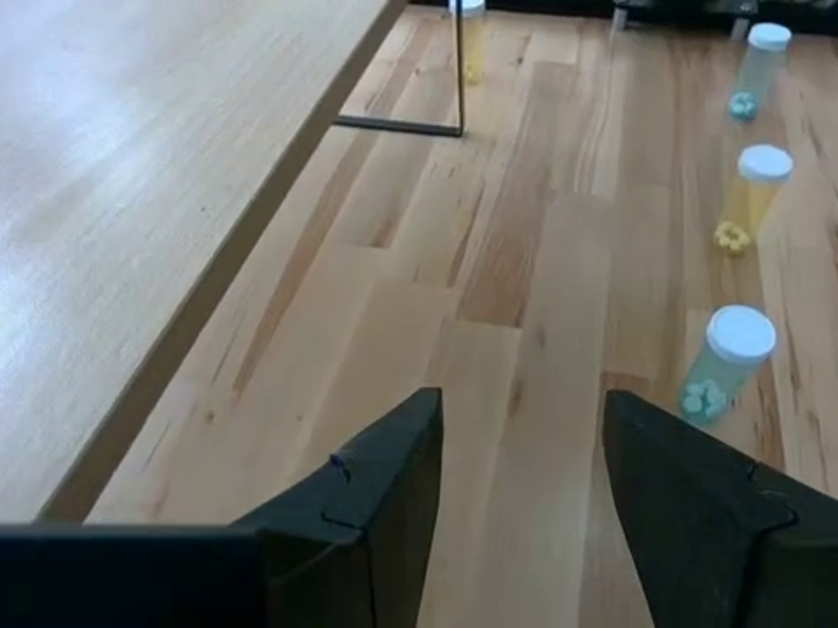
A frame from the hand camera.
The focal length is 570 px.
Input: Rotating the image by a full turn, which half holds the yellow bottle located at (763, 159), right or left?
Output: right
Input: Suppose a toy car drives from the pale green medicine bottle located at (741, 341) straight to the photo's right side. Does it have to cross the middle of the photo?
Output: no
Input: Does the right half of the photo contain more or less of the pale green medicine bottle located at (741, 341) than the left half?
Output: more
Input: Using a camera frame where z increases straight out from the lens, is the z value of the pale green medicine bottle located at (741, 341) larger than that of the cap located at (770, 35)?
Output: no
